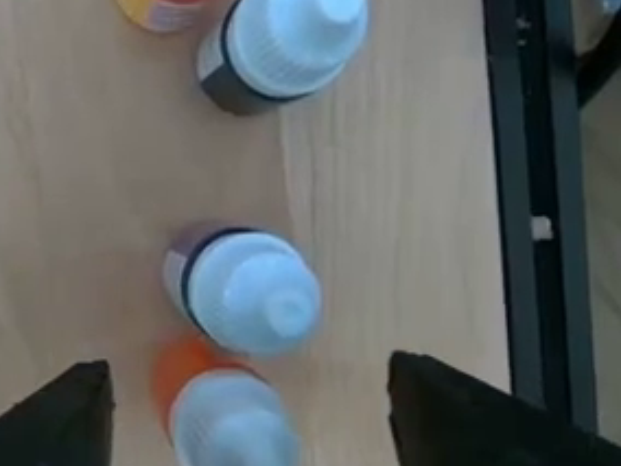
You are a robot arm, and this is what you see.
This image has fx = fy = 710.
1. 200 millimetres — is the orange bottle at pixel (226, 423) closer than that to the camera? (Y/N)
Y
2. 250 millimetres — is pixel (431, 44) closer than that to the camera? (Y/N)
Y
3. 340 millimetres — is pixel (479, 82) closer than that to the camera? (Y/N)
Y
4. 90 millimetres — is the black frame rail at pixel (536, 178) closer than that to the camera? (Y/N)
N
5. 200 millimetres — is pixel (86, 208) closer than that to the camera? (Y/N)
Y
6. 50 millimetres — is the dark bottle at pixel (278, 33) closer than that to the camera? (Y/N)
N
